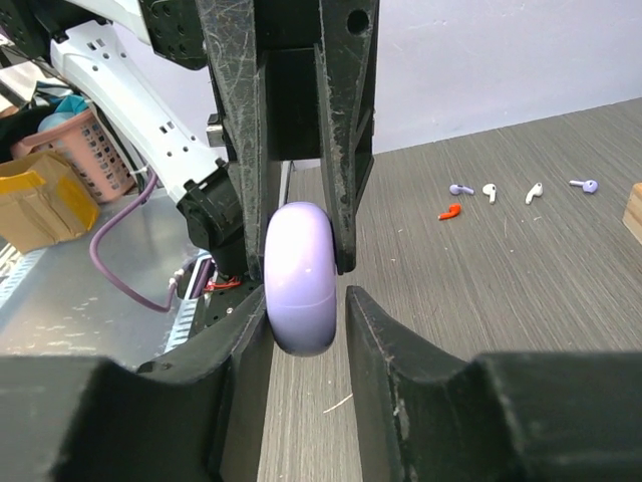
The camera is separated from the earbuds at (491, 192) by 0.527 m.
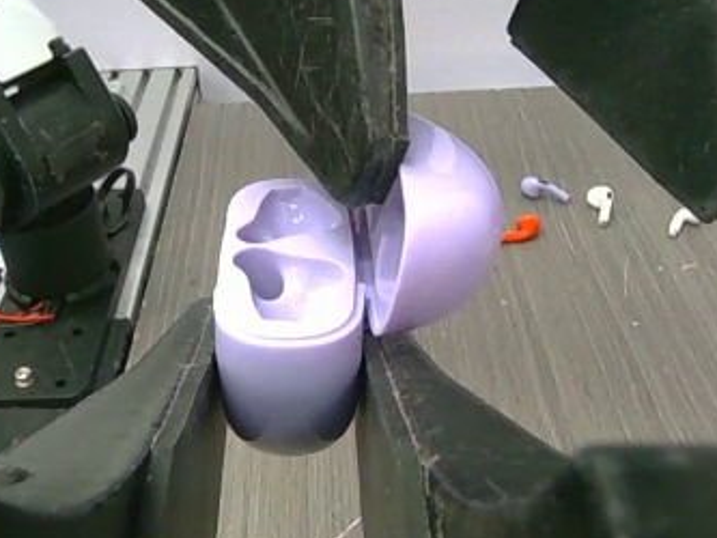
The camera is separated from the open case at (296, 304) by 0.113 m.
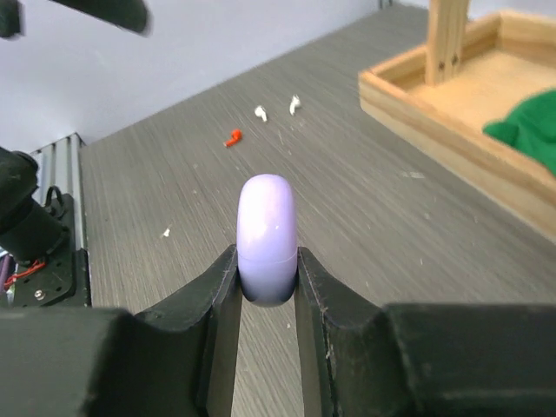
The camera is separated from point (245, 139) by 0.501 m.
